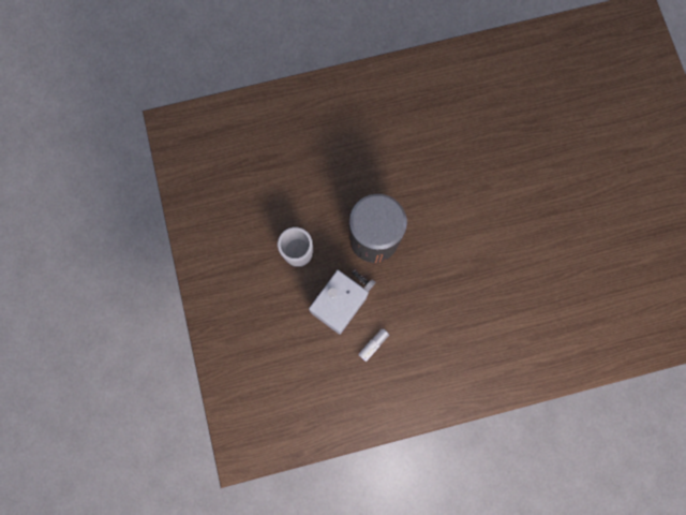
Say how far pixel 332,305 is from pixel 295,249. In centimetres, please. 12.5 centimeters
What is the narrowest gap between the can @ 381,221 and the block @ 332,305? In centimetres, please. 4.2 centimeters
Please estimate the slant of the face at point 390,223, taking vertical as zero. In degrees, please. 90 degrees
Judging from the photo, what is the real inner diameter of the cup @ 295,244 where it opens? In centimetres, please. 4.0 centimeters
